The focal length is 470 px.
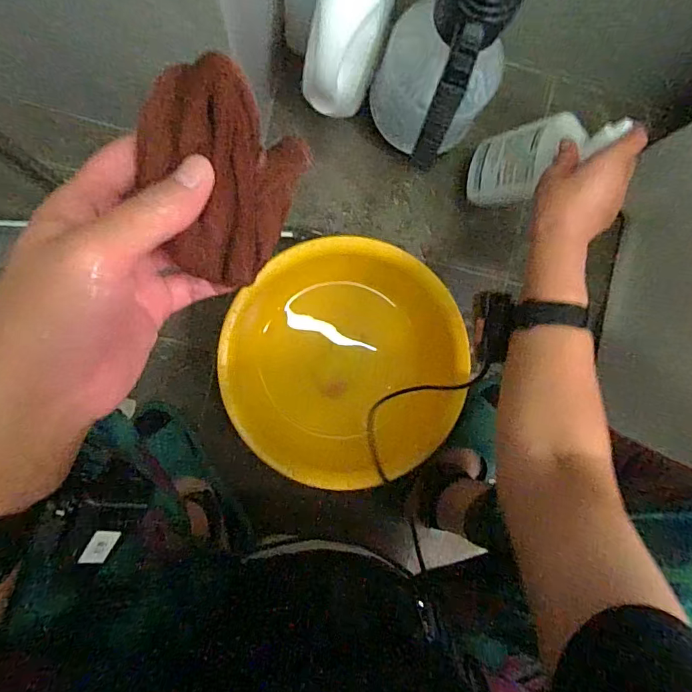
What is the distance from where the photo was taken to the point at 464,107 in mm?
526

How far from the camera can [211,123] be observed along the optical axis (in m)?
0.204

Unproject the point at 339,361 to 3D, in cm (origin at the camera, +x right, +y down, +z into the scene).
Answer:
(-1.0, 2.2, 69.4)

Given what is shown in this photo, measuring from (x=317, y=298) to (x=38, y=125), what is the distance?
367 mm

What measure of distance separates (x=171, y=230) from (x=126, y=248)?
2.0 centimetres

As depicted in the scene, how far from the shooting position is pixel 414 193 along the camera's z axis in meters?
0.705

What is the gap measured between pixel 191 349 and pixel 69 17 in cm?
45.7

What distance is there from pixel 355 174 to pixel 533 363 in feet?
1.378

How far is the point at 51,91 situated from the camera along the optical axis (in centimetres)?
42.7

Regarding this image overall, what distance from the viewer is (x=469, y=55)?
41.8cm

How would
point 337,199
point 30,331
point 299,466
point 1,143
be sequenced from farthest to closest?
point 337,199 > point 299,466 > point 1,143 > point 30,331

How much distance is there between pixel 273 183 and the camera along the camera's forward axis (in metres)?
0.240

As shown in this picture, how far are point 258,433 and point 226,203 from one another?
16.65 inches

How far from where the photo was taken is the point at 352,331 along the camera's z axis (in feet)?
2.266

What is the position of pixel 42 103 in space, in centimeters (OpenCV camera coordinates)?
(-27.1, -21.7, 42.4)

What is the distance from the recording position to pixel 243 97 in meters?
0.215

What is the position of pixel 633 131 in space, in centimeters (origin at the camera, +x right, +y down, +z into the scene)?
(26.9, -20.0, 43.8)

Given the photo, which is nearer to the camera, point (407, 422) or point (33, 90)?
point (33, 90)

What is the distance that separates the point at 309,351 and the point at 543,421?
1.229 ft

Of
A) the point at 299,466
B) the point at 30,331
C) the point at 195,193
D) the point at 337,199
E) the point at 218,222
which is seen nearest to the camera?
the point at 30,331

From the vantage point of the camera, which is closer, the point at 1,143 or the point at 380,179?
the point at 1,143

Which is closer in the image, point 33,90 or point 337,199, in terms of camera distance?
point 33,90

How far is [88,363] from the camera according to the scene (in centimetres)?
19.4
